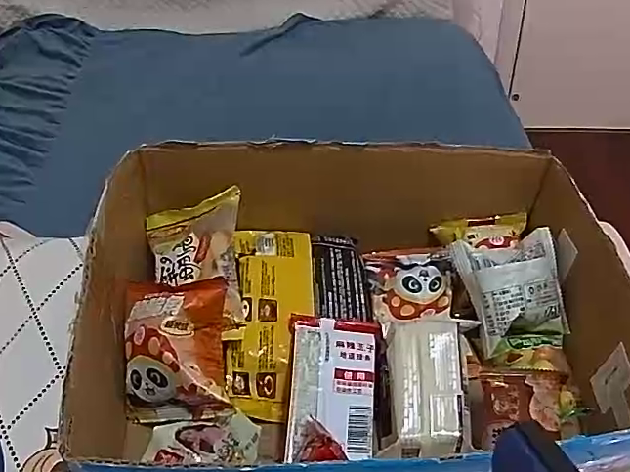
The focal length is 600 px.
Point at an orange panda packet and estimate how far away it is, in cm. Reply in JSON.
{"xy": [178, 327], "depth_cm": 34.1}
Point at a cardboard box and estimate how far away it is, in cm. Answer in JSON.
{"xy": [378, 195], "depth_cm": 44.2}
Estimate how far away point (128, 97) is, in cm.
131.1
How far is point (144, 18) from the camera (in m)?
1.512
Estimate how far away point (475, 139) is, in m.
1.130
